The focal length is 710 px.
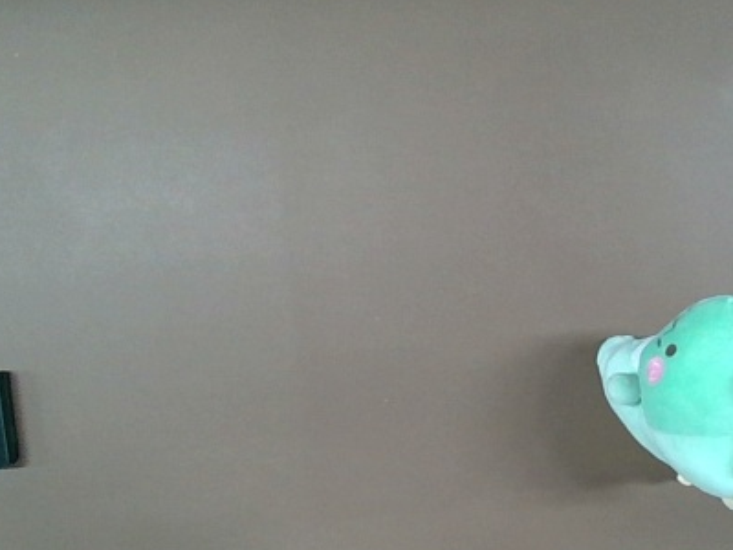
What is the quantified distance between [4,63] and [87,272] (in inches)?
7.25

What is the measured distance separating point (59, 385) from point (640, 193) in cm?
52.0

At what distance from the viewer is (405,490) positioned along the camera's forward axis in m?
0.59

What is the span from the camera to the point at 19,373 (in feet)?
2.12

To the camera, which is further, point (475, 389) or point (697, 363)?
point (475, 389)

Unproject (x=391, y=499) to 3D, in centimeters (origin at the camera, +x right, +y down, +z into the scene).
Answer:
(2.1, 19.3, 59.7)

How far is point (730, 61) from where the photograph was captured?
0.55 m

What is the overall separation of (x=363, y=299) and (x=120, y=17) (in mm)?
305

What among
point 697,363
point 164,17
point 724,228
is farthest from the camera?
point 164,17

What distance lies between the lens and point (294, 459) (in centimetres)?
61.0

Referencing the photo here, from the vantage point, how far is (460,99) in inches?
22.87

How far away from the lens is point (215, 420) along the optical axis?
62.0 cm

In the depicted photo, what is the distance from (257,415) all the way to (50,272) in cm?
21.5

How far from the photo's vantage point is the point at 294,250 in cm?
60.6

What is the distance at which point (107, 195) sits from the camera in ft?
2.07

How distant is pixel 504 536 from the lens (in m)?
0.58

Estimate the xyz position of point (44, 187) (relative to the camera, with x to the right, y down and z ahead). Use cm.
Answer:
(-26.9, -7.1, 63.9)

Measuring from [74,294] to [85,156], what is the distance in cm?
11.6

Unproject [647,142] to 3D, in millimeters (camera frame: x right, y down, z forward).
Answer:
(226, -107, 558)

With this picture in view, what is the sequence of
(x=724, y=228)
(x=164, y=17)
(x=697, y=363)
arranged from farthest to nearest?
1. (x=164, y=17)
2. (x=724, y=228)
3. (x=697, y=363)

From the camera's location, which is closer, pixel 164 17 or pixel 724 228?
pixel 724 228

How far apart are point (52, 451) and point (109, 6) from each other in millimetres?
381
